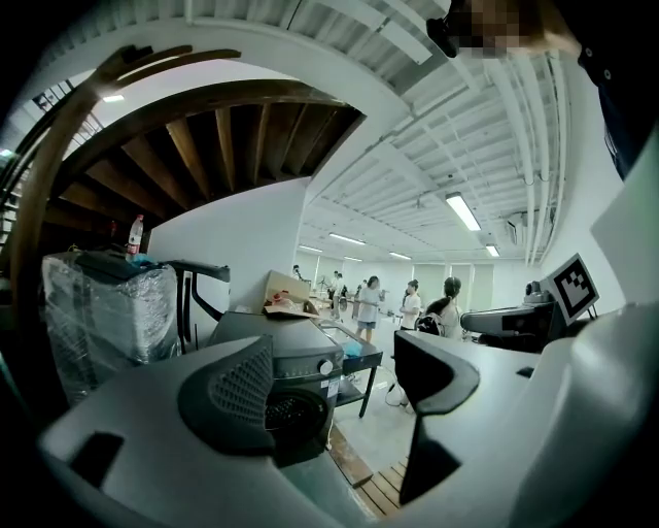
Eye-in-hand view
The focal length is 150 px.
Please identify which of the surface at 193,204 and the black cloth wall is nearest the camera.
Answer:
Not in view.
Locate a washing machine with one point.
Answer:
304,361
